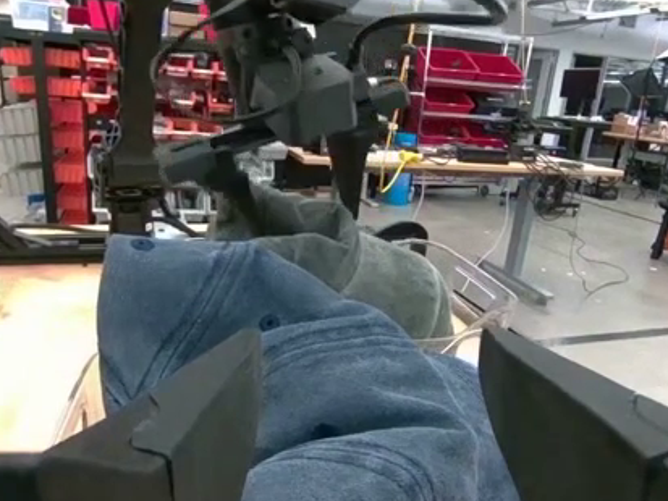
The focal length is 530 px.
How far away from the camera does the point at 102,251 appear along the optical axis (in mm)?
700

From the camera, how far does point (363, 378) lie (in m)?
0.196

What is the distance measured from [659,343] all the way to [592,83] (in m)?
3.229

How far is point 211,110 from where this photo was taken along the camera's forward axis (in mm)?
2449

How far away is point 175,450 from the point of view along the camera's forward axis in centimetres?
6.0

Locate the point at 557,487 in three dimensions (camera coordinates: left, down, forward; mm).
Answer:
(-33, 35, 77)

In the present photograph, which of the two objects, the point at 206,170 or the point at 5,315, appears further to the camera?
the point at 5,315

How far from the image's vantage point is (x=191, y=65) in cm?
240.4

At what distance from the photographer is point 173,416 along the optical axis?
0.067m

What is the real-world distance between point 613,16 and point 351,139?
593.6 cm

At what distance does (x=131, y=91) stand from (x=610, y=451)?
63.4cm

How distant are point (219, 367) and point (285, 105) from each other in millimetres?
258

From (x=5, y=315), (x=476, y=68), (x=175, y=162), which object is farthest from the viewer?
(x=476, y=68)

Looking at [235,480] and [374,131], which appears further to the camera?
[374,131]

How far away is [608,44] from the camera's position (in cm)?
535.2

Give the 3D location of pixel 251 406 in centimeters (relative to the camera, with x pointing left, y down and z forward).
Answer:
(1.5, 2.8, 9.3)

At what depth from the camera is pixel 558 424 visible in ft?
0.248
